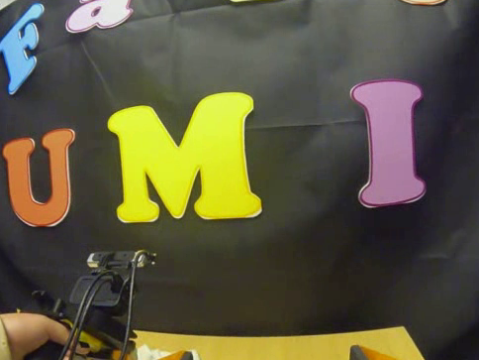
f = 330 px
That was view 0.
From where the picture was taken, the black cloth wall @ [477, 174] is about 64.1 cm away.
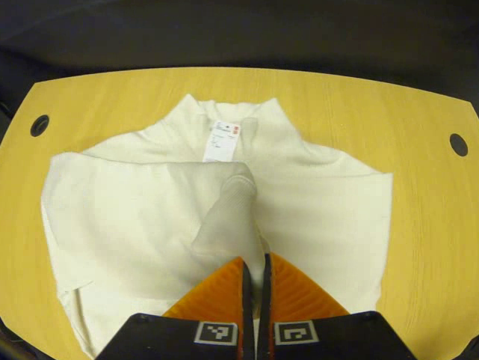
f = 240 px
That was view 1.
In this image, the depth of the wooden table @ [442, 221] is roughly 29.0 cm.
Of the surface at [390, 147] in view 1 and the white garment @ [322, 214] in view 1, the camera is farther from the surface at [390, 147] in view 1.
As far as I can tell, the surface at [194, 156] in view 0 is 77.2 cm from the camera.
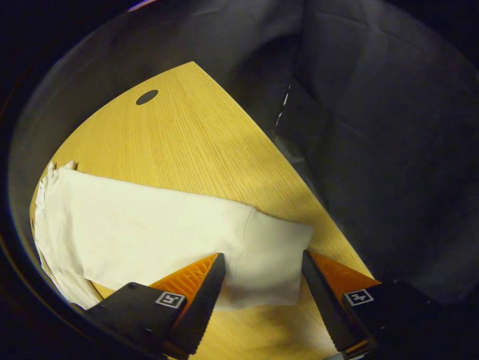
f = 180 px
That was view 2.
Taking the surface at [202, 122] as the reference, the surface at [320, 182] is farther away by 44.7 cm.
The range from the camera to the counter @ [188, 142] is 21.2 cm.
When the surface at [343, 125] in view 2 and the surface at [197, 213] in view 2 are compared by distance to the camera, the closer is the surface at [197, 213] in view 2.
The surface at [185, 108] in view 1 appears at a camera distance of 37.2 cm.
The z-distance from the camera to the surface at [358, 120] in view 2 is 34.3 cm.
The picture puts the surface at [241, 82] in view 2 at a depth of 52.8 cm.
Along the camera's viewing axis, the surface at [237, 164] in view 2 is 18.5 cm out.
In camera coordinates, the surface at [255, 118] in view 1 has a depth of 36.2 cm.
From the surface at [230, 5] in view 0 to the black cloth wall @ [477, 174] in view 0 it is 82.3 cm.
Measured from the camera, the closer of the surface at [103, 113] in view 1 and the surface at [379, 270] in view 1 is the surface at [379, 270] in view 1.
